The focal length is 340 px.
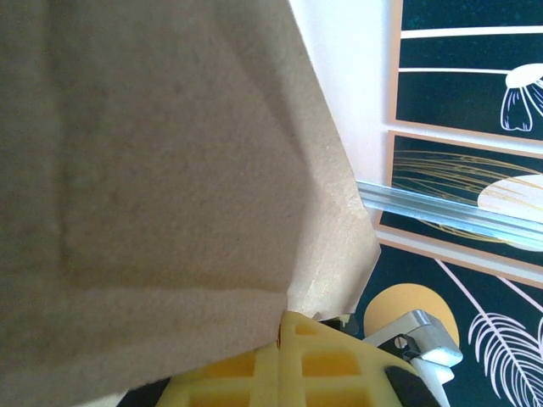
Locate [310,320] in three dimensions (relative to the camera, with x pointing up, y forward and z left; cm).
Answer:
(-2.9, 8.3, -1.0)

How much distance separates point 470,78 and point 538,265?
0.462 m

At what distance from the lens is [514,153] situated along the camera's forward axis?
49.0 centimetres

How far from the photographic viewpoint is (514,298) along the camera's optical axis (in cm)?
63.5

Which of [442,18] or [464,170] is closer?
[442,18]

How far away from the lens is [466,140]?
501 mm

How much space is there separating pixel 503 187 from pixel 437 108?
234 millimetres

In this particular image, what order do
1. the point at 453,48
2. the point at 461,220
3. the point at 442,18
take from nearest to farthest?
the point at 442,18, the point at 453,48, the point at 461,220

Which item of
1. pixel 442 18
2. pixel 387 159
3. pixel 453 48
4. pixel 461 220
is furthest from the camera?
pixel 461 220

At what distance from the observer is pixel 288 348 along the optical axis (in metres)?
0.070

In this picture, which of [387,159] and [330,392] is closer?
[330,392]

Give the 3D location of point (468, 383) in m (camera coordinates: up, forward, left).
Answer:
(-0.325, 0.606, -0.363)

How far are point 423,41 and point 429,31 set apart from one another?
1.5 centimetres

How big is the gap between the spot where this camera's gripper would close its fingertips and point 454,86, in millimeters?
436

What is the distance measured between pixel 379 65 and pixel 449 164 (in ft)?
0.823

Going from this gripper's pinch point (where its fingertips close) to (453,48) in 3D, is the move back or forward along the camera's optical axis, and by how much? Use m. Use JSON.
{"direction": "forward", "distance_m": 0.274}

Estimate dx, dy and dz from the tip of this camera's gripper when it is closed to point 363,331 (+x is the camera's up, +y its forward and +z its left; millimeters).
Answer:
(-226, 594, -191)

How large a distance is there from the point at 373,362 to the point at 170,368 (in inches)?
1.51

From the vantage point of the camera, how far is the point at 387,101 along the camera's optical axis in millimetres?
485

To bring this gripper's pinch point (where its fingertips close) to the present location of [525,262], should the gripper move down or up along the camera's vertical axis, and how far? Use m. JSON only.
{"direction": "down", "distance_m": 0.078}

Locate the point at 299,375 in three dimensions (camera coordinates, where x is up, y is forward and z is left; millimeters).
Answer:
(-31, 61, -5)

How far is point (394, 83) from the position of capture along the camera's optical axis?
448 mm

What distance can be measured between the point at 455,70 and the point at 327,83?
16.7cm

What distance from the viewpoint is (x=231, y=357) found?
7.0 cm

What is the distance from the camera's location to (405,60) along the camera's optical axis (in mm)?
406

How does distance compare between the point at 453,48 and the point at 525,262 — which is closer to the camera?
the point at 453,48

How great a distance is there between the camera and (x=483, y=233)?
2.255 feet
